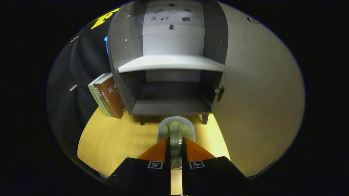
**Question:** Could you check which is nearer to the camera, the wooden table at <114, 141> or the light shelf at <171, 63>?
**Answer:** light shelf

**Question:** Can you tell me which is farther away, the grey cabinet at <169, 107> or the knob at <217, 91>?
**Answer:** grey cabinet

**Question:** Please compute the straight-line distance between the grey cabinet at <169, 107> and the light shelf at <171, 63>. [centimetres] Roughly is fine. Digits only.
**Answer:** 21

**Question:** distance from camera to the spot at <129, 123> (centimetres)? Roughly is fine. Digits only.
**Answer:** 43

**Question:** Is the spot at <150, 121> in front of the spot at <172, 106>, as seen from the camera? (yes/no)
**Answer:** no

